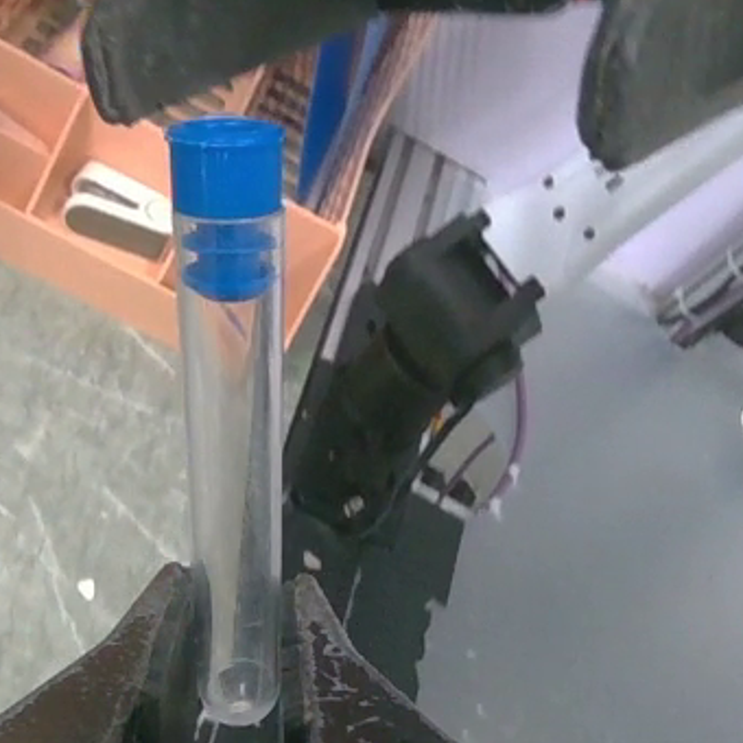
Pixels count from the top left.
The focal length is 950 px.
* **required jaw opening for the blue cap at 226,147:** 11 mm
